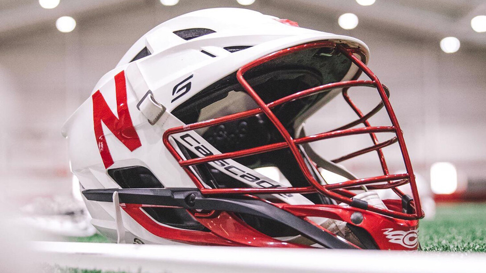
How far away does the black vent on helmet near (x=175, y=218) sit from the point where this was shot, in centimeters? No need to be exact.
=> about 50 cm
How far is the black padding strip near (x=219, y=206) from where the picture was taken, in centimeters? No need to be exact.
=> about 44 cm
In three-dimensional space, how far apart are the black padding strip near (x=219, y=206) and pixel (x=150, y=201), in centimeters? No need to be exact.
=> about 7 cm
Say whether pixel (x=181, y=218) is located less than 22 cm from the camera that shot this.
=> no
